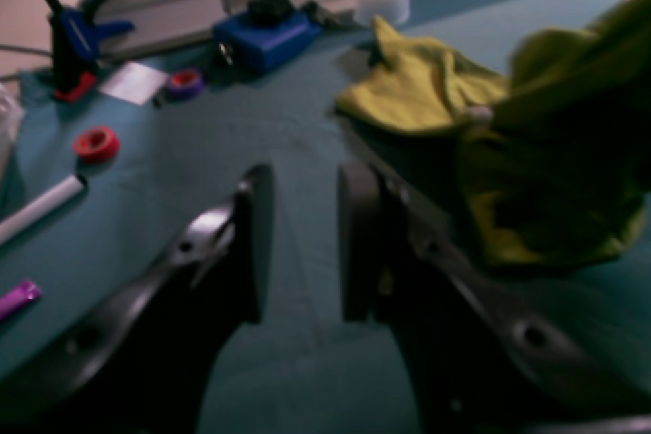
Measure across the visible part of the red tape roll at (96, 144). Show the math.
True size ~ 4.7 cm
Opposite edges: (78, 156), (115, 134)
Apparent size = sqrt((115 - 78)**2 + (156 - 134)**2) = 43 px
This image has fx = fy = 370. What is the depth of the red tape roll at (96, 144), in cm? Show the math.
Distance = focal length * true size / apparent size = 370 * 4.7 / 43 = 40.4 cm
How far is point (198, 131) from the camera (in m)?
0.433
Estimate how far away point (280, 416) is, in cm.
23.6
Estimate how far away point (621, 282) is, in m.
0.262
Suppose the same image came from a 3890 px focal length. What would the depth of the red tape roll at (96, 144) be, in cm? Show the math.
Distance = focal length * true size / apparent size = 3890 * 4.7 / 43 = 425.2 cm
